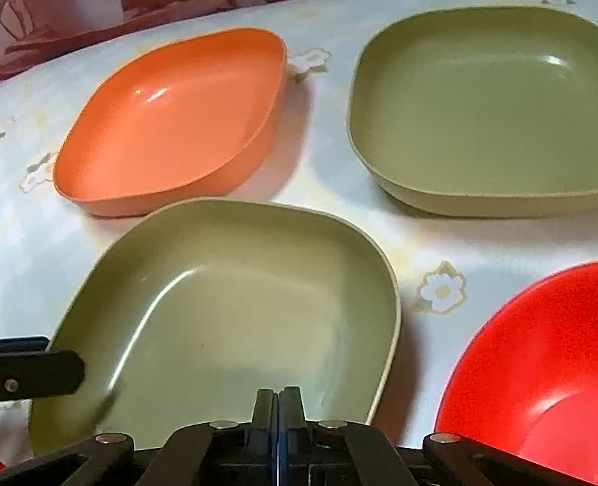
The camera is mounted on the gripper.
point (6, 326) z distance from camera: 26.8 centimetres.
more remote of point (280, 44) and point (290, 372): Point (280, 44).
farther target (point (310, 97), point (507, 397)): Point (310, 97).
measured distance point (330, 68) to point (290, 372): 20.1 centimetres.
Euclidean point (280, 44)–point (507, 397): 23.6 centimetres.
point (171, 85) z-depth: 34.0 centimetres.
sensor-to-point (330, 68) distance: 31.8 centimetres.
